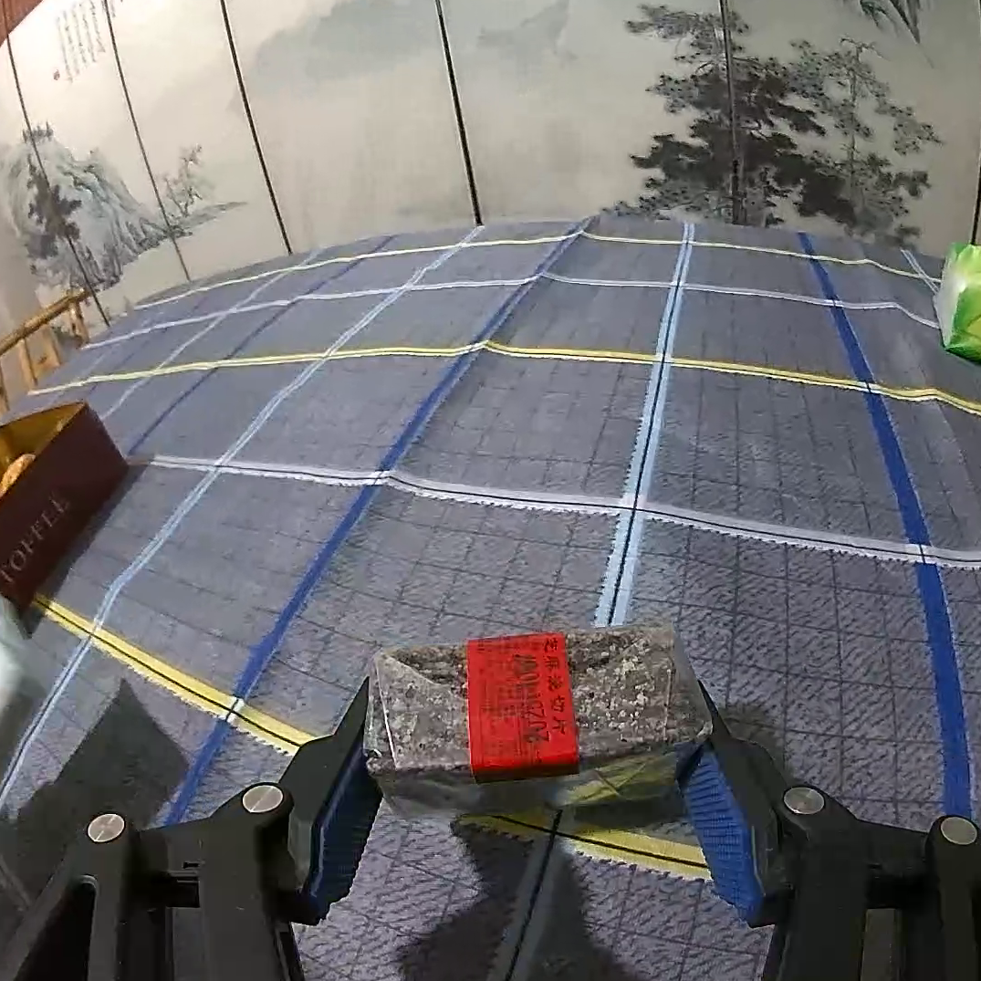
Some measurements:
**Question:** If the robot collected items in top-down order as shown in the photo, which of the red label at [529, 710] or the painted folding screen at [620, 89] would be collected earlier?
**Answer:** the painted folding screen

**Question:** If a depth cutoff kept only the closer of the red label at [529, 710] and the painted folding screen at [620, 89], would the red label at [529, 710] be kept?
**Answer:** yes

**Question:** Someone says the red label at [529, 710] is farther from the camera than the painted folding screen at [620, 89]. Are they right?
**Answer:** no

